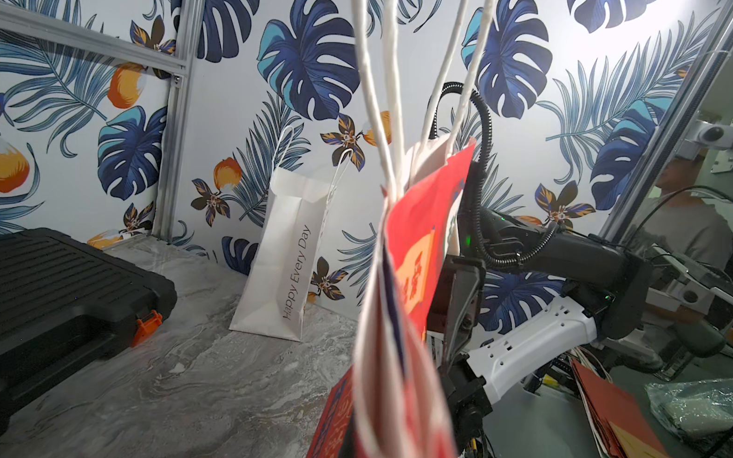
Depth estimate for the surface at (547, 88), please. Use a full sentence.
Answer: The surface at (547, 88) lies at roughly 626 mm from the camera.
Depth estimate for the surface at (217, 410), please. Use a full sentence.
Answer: The surface at (217, 410) lies at roughly 460 mm from the camera.
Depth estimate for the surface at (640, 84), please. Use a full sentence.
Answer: The surface at (640, 84) lies at roughly 593 mm from the camera.
